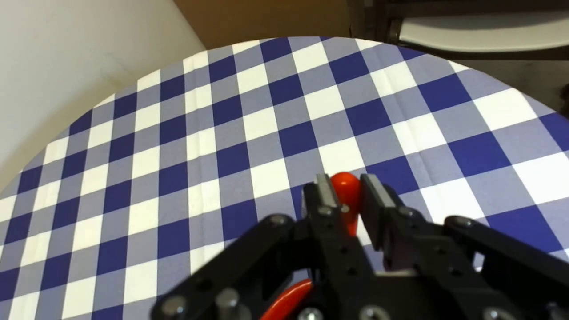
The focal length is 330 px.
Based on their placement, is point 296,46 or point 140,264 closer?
point 140,264

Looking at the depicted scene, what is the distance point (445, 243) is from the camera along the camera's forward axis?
101 millimetres

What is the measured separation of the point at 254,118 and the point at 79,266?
286 millimetres

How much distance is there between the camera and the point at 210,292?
87mm

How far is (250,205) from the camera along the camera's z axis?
1.234 feet

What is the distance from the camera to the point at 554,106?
3.382ft

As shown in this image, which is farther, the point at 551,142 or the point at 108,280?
the point at 108,280

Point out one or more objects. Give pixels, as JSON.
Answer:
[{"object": "bowl", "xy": [289, 298]}]

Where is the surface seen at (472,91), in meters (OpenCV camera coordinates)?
(0.207, -0.075, 0.358)

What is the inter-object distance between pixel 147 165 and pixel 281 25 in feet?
2.472

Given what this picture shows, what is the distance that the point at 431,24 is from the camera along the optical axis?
796 mm

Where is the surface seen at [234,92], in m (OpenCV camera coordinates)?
(-0.070, -0.095, 0.463)

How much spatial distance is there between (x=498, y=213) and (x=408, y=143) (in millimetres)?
106

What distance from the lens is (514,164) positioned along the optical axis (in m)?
0.312

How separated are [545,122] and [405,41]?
552 millimetres

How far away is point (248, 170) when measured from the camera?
399 millimetres

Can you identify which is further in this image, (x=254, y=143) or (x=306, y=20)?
(x=306, y=20)

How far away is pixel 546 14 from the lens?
2.324ft
